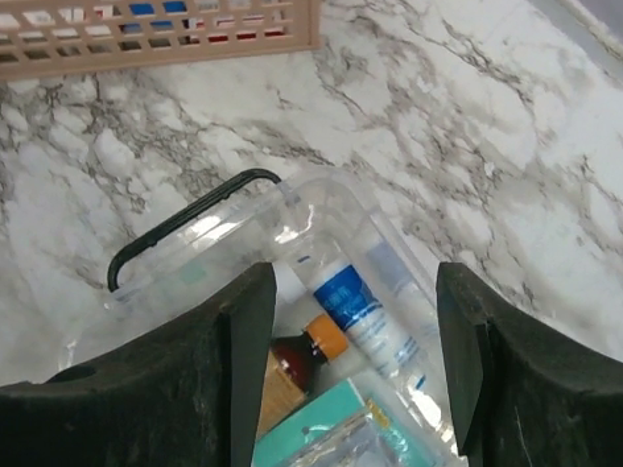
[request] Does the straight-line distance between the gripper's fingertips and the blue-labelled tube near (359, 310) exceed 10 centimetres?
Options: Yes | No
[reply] Yes
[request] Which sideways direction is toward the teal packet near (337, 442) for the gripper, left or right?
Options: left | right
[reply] left
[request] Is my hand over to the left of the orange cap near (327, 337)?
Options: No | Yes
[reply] No
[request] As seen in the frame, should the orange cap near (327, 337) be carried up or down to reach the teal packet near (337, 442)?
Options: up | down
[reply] down
